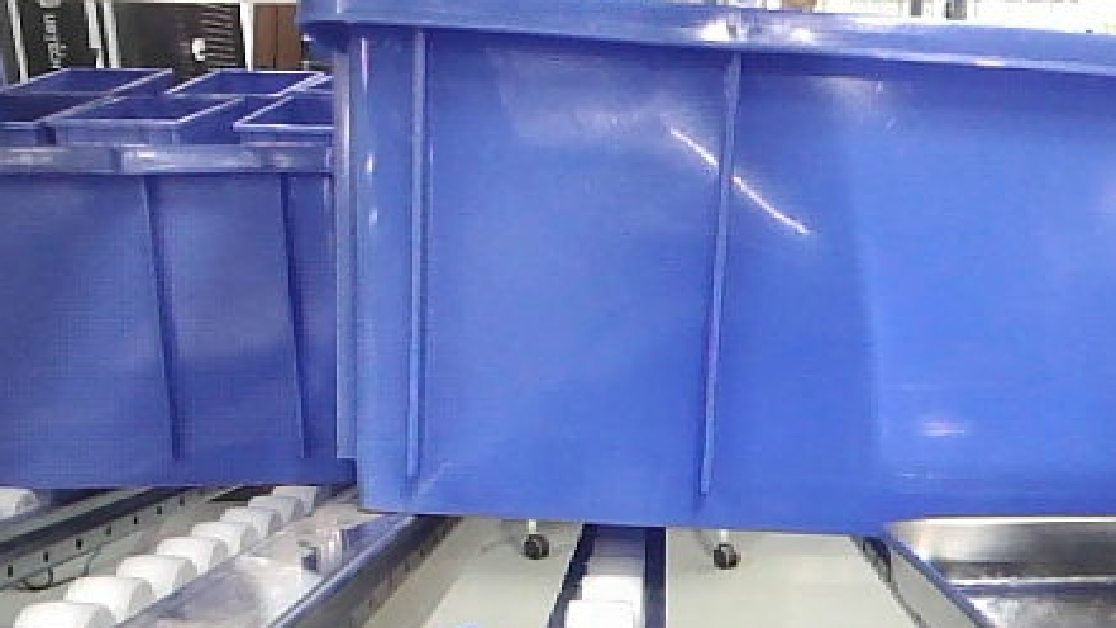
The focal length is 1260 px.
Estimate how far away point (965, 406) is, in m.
0.442
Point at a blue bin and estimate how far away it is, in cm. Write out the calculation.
Position in the image: (849, 274)
Edges: (900, 518), (929, 25)
Size in pixels = √((929 - 900)² + (518 - 25)²) = 494 px
Physical size ≈ 16.3 cm
Distance from the camera = focal length × physical size / size in pixels = 1260 × 16.3 / 494 = 41.6 cm
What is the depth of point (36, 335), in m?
0.635
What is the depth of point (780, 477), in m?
0.447
